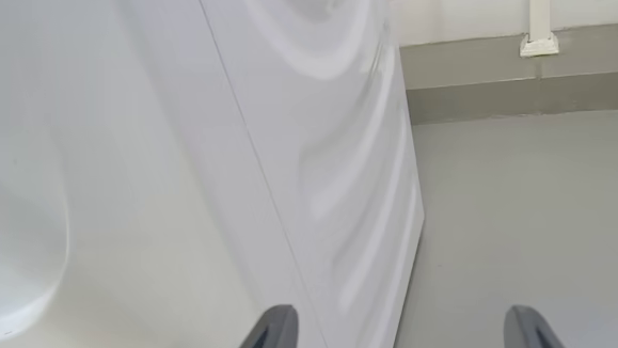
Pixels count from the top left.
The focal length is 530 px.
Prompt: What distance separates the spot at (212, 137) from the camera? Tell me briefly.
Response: Roughly 26.0 centimetres from the viewpoint.

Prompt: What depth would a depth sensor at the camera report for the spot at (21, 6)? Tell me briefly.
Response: 22.9 centimetres, roughly.

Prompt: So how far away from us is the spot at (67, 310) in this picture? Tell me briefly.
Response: Estimated at 35.1 centimetres.

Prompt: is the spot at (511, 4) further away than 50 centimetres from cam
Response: Yes.

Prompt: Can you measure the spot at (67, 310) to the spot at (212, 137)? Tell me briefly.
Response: Looks like 17.7 centimetres.

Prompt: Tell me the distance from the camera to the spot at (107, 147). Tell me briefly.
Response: 25.9 centimetres, roughly.

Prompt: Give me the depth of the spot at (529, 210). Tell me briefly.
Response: That's 68.8 centimetres.

